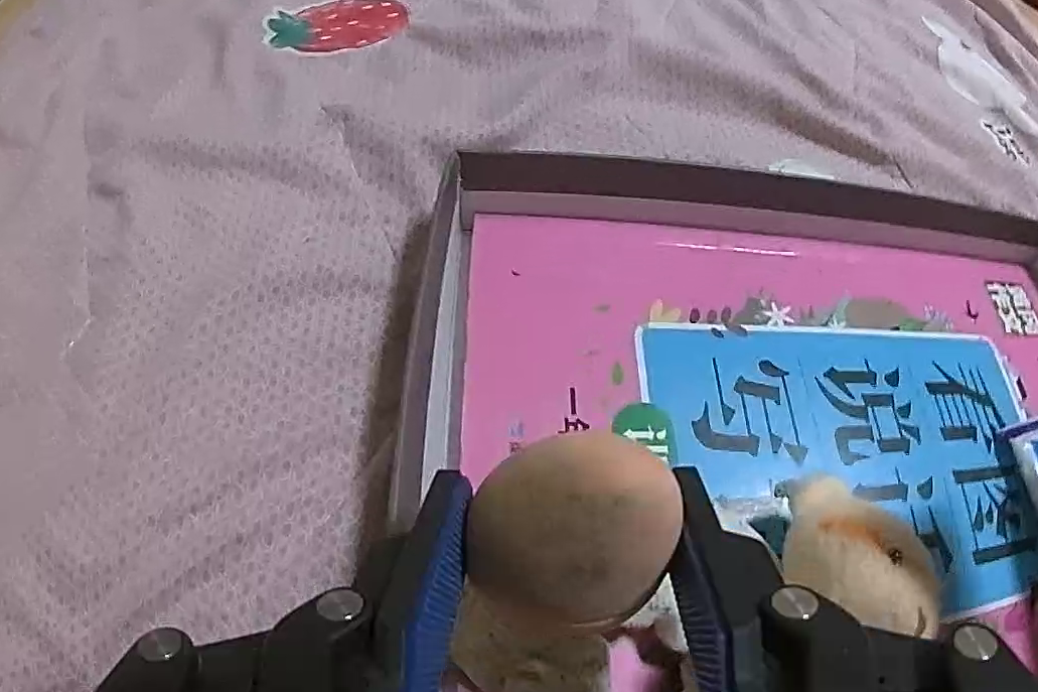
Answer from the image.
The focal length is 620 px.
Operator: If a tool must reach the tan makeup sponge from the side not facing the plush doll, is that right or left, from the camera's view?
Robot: left
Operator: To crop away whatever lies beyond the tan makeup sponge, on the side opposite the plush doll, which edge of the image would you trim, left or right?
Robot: left
